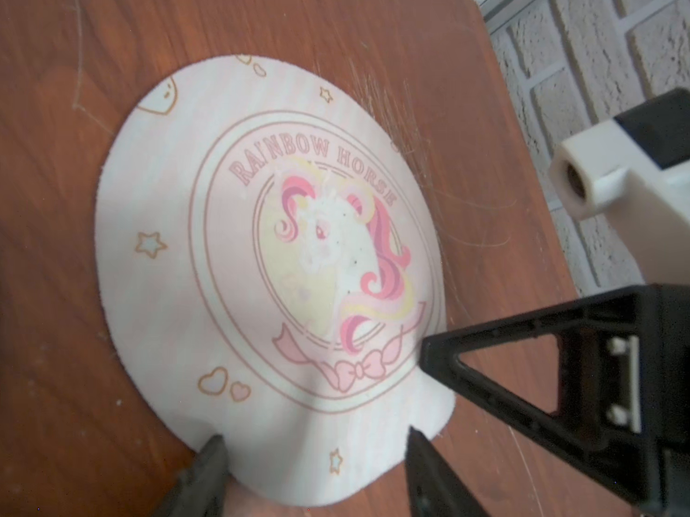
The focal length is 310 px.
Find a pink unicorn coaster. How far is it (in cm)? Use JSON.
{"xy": [268, 260], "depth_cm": 12.4}
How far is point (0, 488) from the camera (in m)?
0.07
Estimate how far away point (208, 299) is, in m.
0.11
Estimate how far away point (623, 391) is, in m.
0.11
